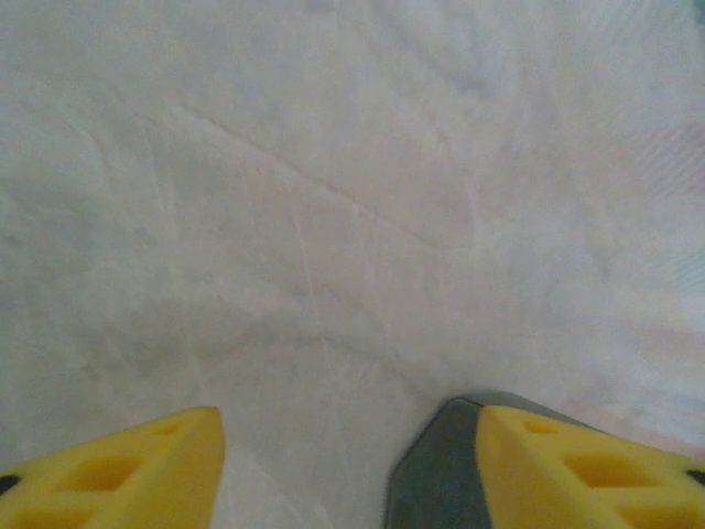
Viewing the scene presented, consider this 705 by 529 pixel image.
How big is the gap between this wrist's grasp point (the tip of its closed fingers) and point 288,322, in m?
0.042

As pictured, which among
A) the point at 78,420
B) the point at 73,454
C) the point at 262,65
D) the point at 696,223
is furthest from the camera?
the point at 696,223

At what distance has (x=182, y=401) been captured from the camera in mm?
109

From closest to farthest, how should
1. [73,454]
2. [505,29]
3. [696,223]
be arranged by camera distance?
[73,454] < [505,29] < [696,223]

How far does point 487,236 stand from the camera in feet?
0.595

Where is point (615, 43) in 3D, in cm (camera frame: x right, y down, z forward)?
(15.2, -12.5, 24.1)

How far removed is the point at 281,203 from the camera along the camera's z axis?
12.3 cm

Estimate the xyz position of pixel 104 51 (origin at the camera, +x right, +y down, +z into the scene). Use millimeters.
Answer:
(-53, -47, 94)

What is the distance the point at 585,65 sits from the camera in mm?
223

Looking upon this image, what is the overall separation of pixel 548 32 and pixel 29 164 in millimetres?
213

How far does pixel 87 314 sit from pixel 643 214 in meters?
0.318

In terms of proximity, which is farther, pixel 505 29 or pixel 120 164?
pixel 505 29

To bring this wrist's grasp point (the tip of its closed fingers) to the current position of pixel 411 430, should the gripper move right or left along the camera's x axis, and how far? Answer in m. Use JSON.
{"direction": "right", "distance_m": 0.024}

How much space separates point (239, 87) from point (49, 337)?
75 millimetres

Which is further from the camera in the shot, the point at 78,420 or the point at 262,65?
the point at 262,65

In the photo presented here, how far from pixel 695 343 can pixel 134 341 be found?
44.5cm

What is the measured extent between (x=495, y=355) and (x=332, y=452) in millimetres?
89

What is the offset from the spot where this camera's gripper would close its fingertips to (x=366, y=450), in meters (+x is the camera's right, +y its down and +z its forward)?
(0.006, 0.028, 0.055)

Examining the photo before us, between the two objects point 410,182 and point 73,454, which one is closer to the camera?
point 73,454

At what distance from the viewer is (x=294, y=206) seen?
0.125 m

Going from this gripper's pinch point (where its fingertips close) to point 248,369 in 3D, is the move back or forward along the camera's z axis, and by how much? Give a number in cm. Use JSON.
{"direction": "forward", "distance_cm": 2.7}

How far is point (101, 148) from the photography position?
9.5 centimetres

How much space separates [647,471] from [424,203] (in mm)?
109

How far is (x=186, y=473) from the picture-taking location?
0.241ft

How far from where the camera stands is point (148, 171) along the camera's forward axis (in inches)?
3.98

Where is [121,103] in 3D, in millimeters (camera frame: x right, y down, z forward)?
(-51, -37, 97)

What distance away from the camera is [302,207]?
12.7cm
